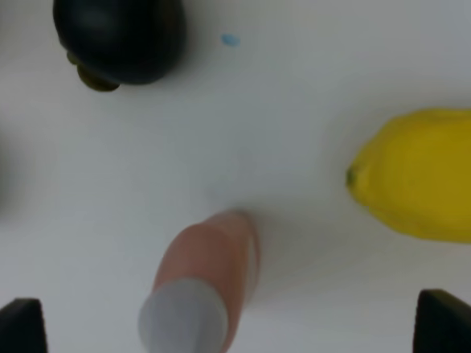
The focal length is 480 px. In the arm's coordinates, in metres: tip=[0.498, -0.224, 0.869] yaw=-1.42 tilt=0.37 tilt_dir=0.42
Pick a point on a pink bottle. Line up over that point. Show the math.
Pink bottle: pixel (198, 297)
Spot straight below the gripper: (245, 268)
Gap right in the image ≈ -0.015 m
Gap up in the image ≈ -0.004 m
Image right, in the arm's axes = (cos(yaw), sin(yaw)) = (cos(-1.42), sin(-1.42)) = (0.150, -0.989)
Image up, in the arm's axes = (-sin(yaw), cos(yaw)) = (0.989, 0.150)
Move = gap right * image right + gap up * image up = -0.015 * (0.150, -0.989) + (-0.004) * (0.989, 0.150) = (-0.006, 0.014) m
New position = tip + move = (0.498, -0.224) + (-0.006, 0.014) = (0.492, -0.210) m
Length of the move = sqrt((-0.006)^2 + 0.014^2) = 0.015 m
Lined up already (within 0.02 m)? 0.015 < 0.02, so yes
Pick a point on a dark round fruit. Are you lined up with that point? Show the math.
Dark round fruit: pixel (118, 41)
Spot straight below the gripper: (245, 268)
Gap right in the image ≈ -0.055 m
Gap up in the image ≈ 0.094 m
Image right, in the arm's axes = (cos(yaw), sin(yaw)) = (cos(-1.42), sin(-1.42)) = (0.150, -0.989)
Image up, in the arm's axes = (-sin(yaw), cos(yaw)) = (0.989, 0.150)
Move = gap right * image right + gap up * image up = -0.055 * (0.150, -0.989) + 0.094 * (0.989, 0.150) = (0.085, 0.068) m
New position = tip + move = (0.498, -0.224) + (0.085, 0.068) = (0.583, -0.156) m
Length of the move = sqrt(0.085^2 + 0.068^2) = 0.109 m
Lined up (within 0.02 m)? 0.109 >= 0.02, so no
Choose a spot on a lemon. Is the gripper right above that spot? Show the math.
Lemon: pixel (420, 172)
Spot straight below the gripper: (245, 268)
Gap right in the image ≈ 0.072 m
Gap up in the image ≈ 0.038 m
Image right, in the arm's axes = (cos(yaw), sin(yaw)) = (cos(-1.42), sin(-1.42)) = (0.150, -0.989)
Image up, in the arm's axes = (-sin(yaw), cos(yaw)) = (0.989, 0.150)
Move = gap right * image right + gap up * image up = 0.072 * (0.150, -0.989) + 0.038 * (0.989, 0.150) = (0.048, -0.066) m
New position = tip + move = (0.498, -0.224) + (0.048, -0.066) = (0.546, -0.290) m
Length of the move = sqrt(0.048^2 + (-0.066)^2) = 0.082 m
Lined up (within 0.02 m)? 0.082 >= 0.02, so no
